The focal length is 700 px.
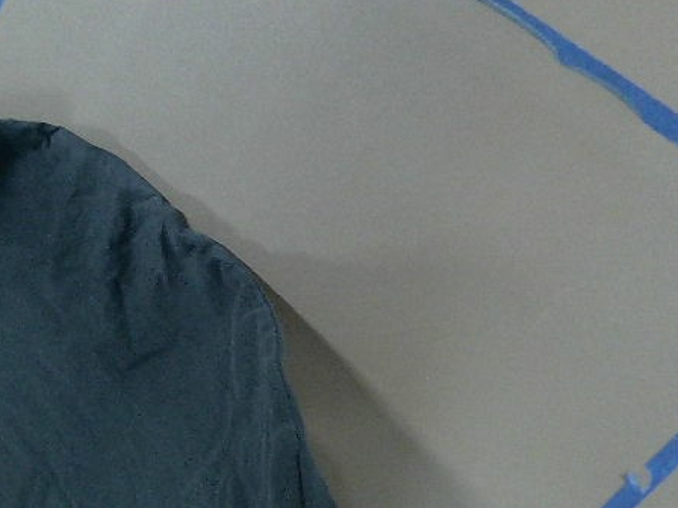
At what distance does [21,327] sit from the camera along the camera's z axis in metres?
0.380

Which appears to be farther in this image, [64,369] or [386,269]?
[64,369]

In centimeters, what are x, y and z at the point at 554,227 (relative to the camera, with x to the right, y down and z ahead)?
(9.3, -1.1, 31.3)

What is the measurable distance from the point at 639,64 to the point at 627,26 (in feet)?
0.053

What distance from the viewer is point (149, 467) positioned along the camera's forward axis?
369mm

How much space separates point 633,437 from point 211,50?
0.865 ft

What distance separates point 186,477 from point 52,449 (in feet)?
0.276

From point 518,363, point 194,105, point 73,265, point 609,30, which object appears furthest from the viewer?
point 73,265

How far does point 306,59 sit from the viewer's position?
32.9 centimetres

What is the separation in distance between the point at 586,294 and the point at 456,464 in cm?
10.0

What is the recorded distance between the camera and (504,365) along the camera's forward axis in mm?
325

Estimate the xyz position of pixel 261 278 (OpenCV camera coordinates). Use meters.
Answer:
(-0.039, 0.012, 0.347)

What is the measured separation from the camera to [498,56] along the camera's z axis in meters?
0.311

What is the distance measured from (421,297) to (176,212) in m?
0.129

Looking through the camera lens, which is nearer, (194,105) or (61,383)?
(194,105)

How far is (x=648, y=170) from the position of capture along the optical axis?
303 mm

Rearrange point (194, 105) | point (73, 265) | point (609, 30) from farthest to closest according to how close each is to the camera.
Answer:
1. point (73, 265)
2. point (194, 105)
3. point (609, 30)

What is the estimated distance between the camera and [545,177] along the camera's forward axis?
31.2 cm

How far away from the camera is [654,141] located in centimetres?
30.1

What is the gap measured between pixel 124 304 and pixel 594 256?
230mm

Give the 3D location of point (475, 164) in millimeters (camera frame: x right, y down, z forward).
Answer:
(60, -40, 318)

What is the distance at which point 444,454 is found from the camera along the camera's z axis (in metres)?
0.336

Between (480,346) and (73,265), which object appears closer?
(480,346)
